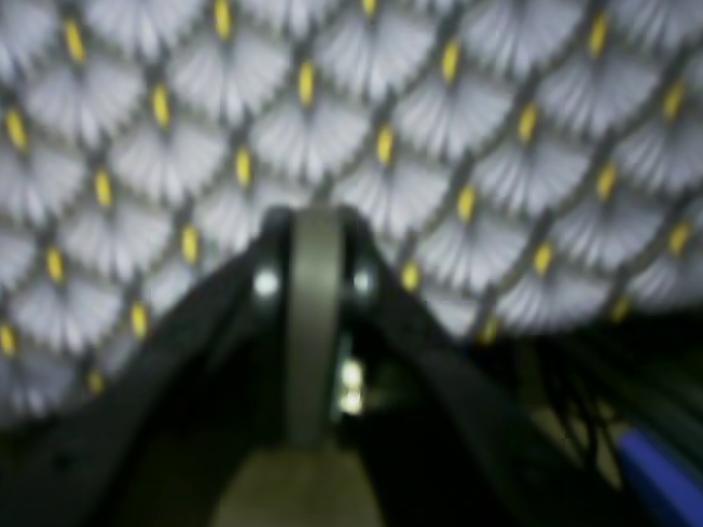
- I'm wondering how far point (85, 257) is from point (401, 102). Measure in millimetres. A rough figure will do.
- 96 millimetres
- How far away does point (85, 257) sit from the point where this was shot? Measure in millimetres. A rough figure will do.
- 158 millimetres
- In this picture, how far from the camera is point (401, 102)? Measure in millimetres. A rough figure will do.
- 157 millimetres
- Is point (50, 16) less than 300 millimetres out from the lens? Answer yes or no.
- yes
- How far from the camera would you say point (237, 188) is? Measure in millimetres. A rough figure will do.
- 158 millimetres
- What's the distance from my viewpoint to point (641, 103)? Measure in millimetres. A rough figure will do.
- 164 millimetres
